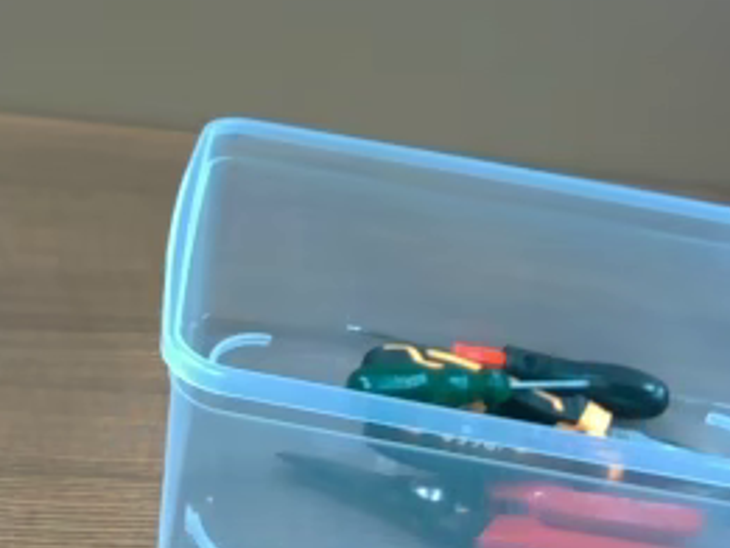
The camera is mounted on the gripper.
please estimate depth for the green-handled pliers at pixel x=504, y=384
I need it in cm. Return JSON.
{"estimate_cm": 36.7}

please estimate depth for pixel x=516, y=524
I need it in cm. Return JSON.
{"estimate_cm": 28.0}

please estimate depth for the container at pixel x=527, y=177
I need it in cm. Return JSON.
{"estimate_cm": 40.7}

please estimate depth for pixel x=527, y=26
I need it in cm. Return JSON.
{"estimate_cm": 64.1}

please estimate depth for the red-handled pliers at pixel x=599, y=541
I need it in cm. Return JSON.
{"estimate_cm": 28.8}

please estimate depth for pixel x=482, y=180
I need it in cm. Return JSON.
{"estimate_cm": 40.1}

